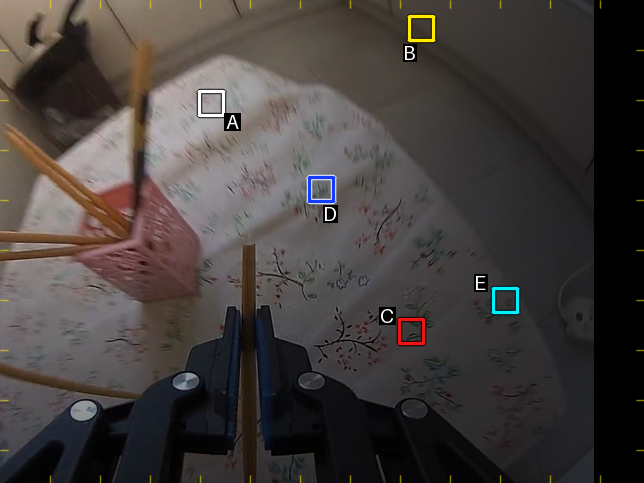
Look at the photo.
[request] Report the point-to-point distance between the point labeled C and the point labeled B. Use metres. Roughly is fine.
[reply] 0.87 m
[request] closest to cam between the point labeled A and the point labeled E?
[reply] The point labeled E
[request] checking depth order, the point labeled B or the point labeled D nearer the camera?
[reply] The point labeled D
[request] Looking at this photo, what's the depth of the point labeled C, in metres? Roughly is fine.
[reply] 0.24 m
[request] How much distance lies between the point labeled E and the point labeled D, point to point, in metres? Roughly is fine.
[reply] 0.20 m
